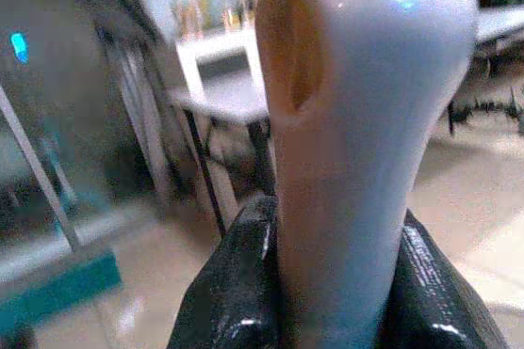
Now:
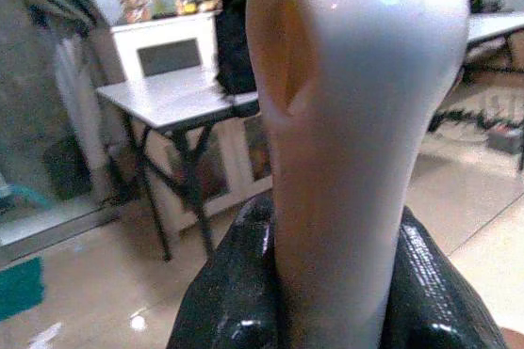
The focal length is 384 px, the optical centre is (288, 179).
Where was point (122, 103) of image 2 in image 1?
[196, 106]
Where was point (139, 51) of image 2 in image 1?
[197, 61]
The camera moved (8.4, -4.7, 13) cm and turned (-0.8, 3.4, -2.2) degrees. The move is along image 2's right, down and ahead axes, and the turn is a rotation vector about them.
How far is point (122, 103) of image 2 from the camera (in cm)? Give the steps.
Match in image 1: (196, 106)
Lens distortion: small
Corrected for the turn = (196, 106) rotated by (0.8, -3.4, 2.2) degrees = (174, 95)
Parallax in x = 174 - 122 = 52 px
Pixels from centre = 174 - 288 = -114 px
Depth = (focal length · move right - pixels from centre · move ahead) / parallax = (384 · 8.4 - (-114) · 13) / 52 = (3225.6 - (-1482)) / 52 = 4707.6 / 52 = 90.5 cm
